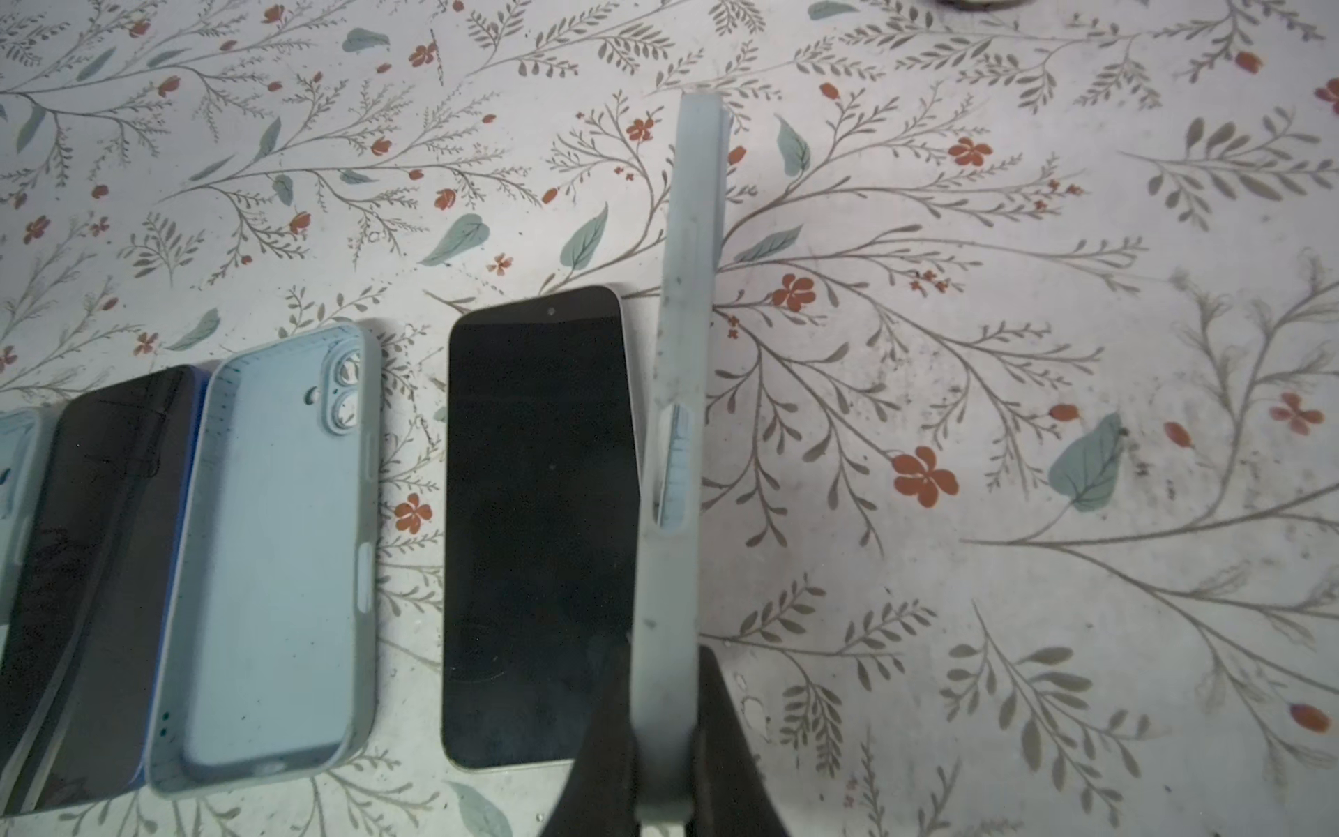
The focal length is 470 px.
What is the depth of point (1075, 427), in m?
0.150
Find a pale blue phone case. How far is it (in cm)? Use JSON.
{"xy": [684, 325], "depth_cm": 9.2}
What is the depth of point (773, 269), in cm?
18.4
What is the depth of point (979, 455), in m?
0.152
